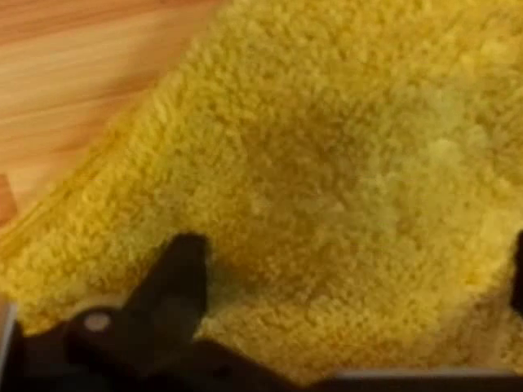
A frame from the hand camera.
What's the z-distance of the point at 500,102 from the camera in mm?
132 millimeters
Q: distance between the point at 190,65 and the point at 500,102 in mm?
69 millimeters
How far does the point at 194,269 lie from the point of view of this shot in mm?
130 millimeters
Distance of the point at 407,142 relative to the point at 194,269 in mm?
54 millimeters
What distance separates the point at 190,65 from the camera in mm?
127 millimeters
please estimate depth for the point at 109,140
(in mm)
134 millimeters
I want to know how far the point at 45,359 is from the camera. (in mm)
102 millimeters
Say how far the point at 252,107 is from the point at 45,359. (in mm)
64 millimeters
